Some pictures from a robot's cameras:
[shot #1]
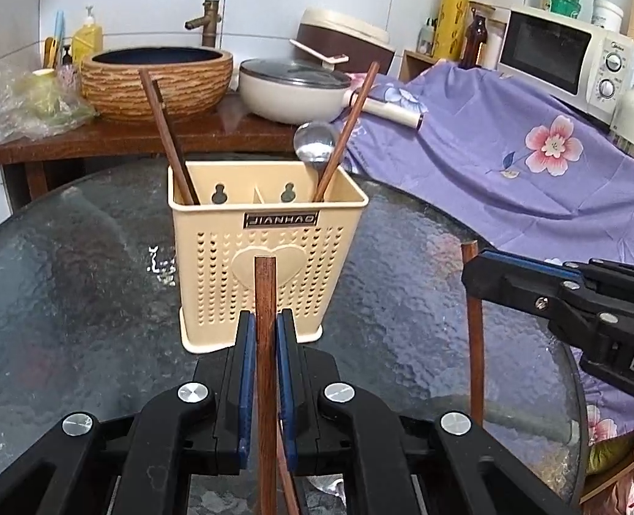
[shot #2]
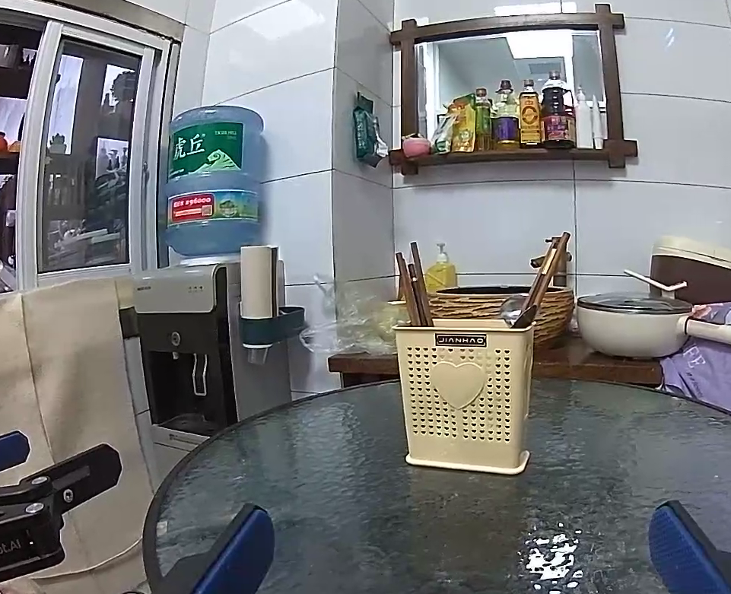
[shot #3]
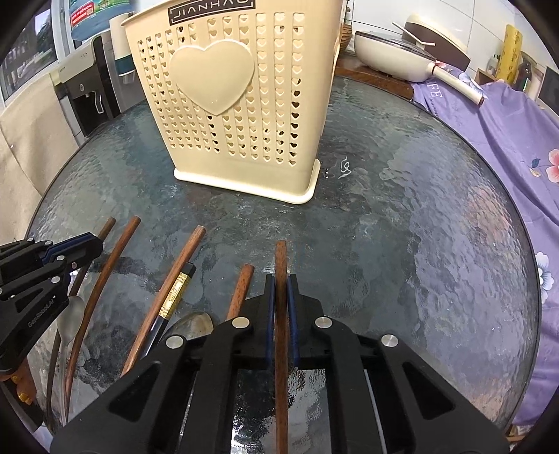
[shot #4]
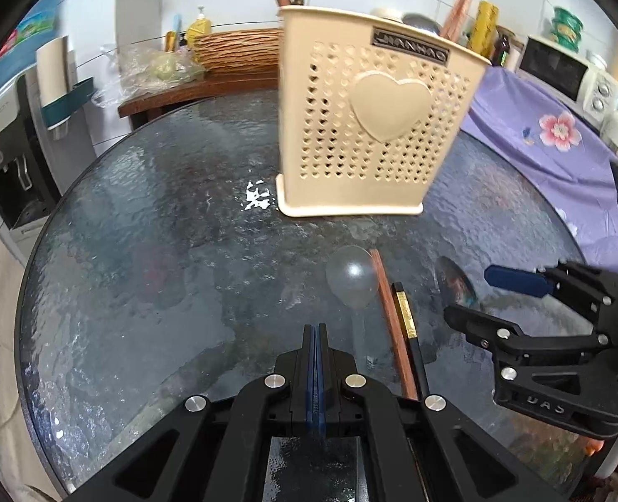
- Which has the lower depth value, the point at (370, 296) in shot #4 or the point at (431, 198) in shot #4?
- The point at (370, 296) in shot #4, I think.
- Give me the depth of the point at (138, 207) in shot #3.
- It's 16.8 cm away.
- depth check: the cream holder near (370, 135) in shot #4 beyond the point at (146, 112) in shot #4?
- no
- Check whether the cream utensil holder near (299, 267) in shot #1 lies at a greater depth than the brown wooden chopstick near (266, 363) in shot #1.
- yes
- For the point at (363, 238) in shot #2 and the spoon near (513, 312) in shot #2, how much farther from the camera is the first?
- by 87.2 cm
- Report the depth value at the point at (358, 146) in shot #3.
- 22.4 cm or so.
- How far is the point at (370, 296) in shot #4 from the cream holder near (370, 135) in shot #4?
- It comes to 10.8 cm.
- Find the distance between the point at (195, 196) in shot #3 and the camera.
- Maybe 17.5 cm.
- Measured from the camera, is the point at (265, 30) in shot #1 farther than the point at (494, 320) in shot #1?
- yes
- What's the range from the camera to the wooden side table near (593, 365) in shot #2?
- 89.8 cm or so.
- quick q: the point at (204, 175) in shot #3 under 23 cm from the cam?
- yes
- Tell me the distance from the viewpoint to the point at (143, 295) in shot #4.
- Estimated at 14.9 cm.
